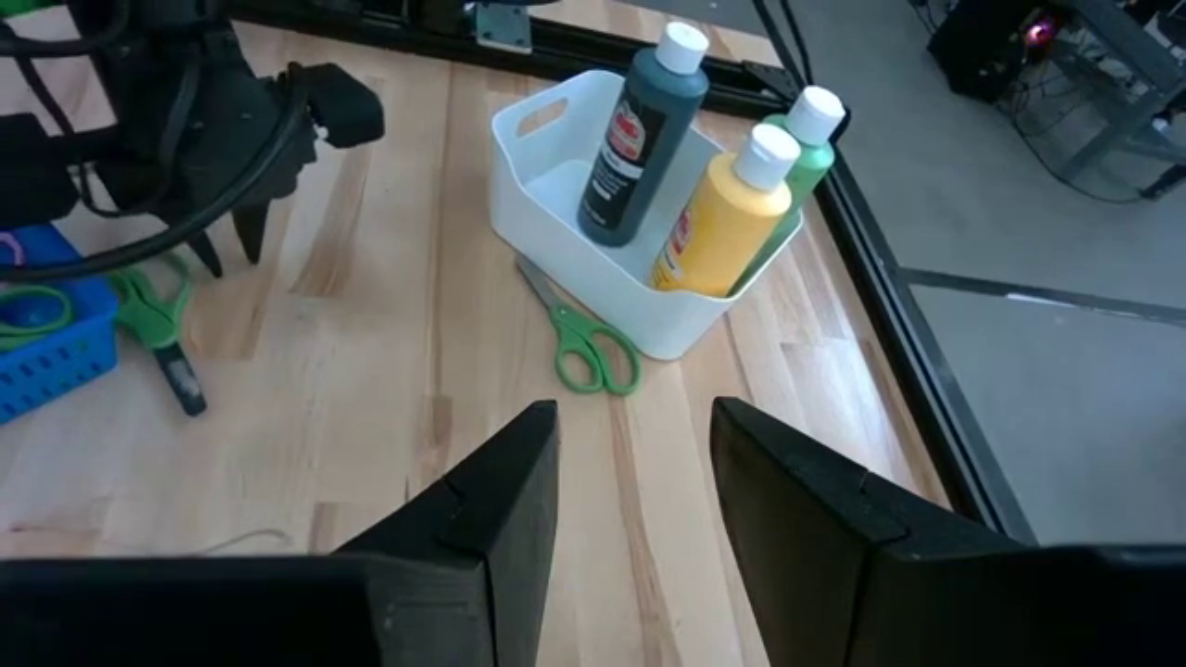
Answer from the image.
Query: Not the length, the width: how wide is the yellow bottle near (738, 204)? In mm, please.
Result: 45
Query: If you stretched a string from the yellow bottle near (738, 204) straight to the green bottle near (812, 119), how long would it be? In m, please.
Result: 0.083
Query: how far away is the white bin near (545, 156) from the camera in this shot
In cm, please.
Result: 46.8
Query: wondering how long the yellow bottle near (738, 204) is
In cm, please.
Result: 9.9
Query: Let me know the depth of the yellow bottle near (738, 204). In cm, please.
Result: 30.8
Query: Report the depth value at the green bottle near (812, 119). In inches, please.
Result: 13.5
